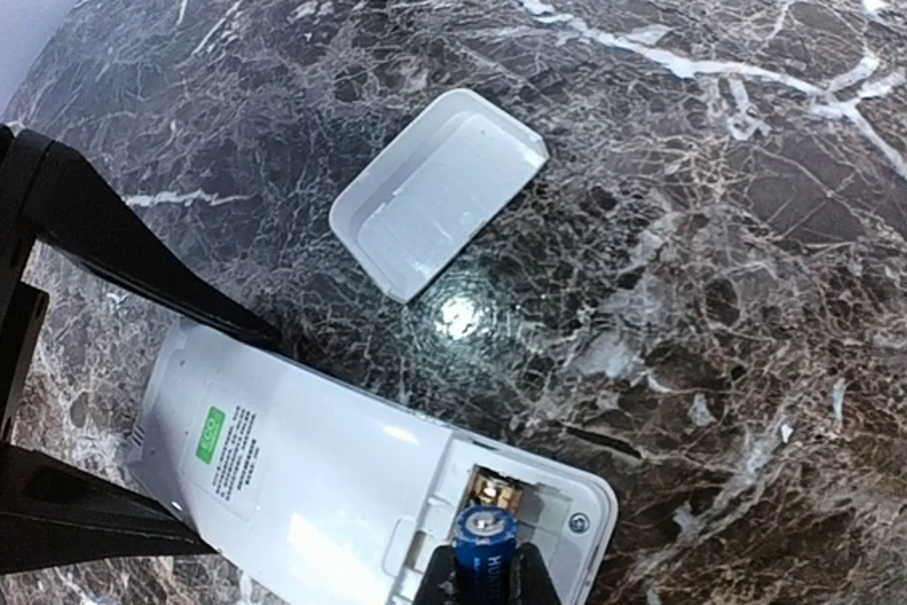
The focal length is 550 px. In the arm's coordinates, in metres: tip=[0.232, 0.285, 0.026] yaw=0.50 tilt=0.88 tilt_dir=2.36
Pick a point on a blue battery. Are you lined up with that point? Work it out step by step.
Blue battery: pixel (485, 528)
Spot straight below the gripper: (484, 568)
Offset right in the picture ~ 0.004 m
Offset up in the picture ~ 0.008 m
Picture right, in the arm's axes = (cos(yaw), sin(yaw)) = (cos(0.50), sin(0.50)) = (0.878, 0.479)
Picture up, in the arm's axes = (-sin(yaw), cos(yaw)) = (-0.479, 0.878)
Move = offset right * picture right + offset up * picture up = 0.004 * (0.878, 0.479) + 0.008 * (-0.479, 0.878) = (0.000, 0.009) m
Target = tip + move = (0.232, 0.285) + (0.000, 0.009) = (0.232, 0.294) m
Distance to move = sqrt(0.000**2 + 0.009**2) = 0.009 m
Lined up (within 0.02 m)? 0.009 < 0.02, so yes
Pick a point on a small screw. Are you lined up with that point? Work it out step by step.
Small screw: pixel (578, 523)
Spot straight below the gripper: (484, 568)
Offset right in the picture ~ 0.015 m
Offset up in the picture ~ 0.007 m
Picture right, in the arm's axes = (cos(yaw), sin(yaw)) = (cos(0.50), sin(0.50)) = (0.878, 0.479)
Picture up, in the arm's axes = (-sin(yaw), cos(yaw)) = (-0.479, 0.878)
Move = offset right * picture right + offset up * picture up = 0.015 * (0.878, 0.479) + 0.007 * (-0.479, 0.878) = (0.010, 0.013) m
Target = tip + move = (0.232, 0.285) + (0.010, 0.013) = (0.242, 0.298) m
Distance to move = sqrt(0.010**2 + 0.013**2) = 0.016 m
Lined up (within 0.02 m)? 0.016 < 0.02, so yes
